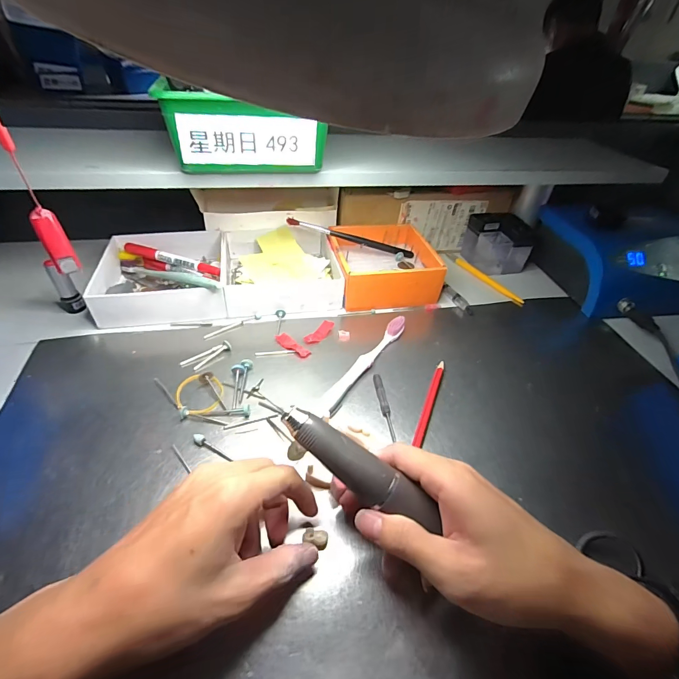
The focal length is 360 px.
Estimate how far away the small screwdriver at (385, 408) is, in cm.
31.7
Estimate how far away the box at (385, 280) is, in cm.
45.9
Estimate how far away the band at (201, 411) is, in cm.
31.8
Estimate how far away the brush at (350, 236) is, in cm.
46.5
